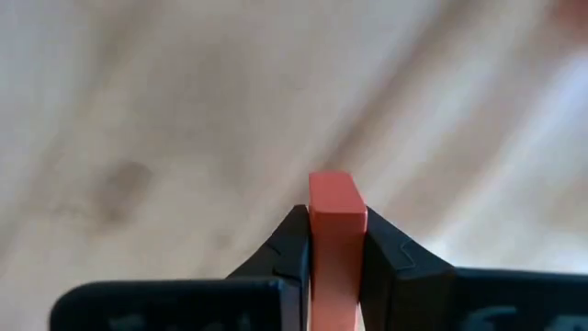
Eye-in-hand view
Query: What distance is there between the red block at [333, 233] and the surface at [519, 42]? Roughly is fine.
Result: Approx. 0.15 metres.
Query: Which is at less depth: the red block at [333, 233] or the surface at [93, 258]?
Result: The red block at [333, 233].
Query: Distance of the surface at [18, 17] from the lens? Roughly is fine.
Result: Approx. 0.10 metres.
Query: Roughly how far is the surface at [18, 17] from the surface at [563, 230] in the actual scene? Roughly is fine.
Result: Approx. 0.31 metres.
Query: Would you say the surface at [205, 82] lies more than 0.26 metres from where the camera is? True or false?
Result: False.
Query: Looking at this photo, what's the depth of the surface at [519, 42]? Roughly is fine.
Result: Approx. 0.15 metres.
